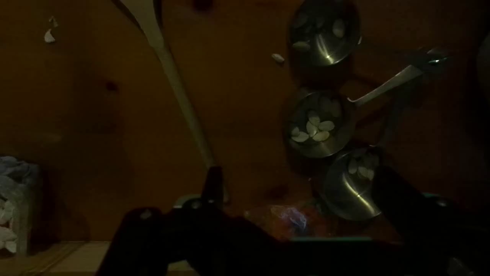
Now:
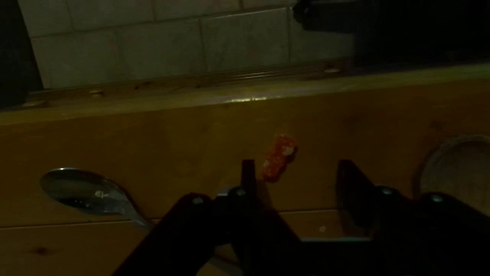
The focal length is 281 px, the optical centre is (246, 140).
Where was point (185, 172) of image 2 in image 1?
out of view
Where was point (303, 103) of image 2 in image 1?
out of view
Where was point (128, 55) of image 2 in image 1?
out of view
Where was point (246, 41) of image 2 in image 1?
out of view
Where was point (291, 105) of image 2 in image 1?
out of view
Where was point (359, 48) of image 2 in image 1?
out of view
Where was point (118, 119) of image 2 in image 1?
out of view
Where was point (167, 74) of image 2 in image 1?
out of view
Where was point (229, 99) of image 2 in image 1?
out of view
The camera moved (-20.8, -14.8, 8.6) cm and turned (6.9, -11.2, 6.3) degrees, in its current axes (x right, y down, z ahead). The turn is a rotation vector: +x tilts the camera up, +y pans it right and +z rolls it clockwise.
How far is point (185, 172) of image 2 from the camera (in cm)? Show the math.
Match in image 1: out of view, so can't triangulate
Estimated depth ≈ 19.2 cm
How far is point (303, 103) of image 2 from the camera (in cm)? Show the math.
Match in image 1: out of view, so can't triangulate
Estimated depth ≈ 16.9 cm
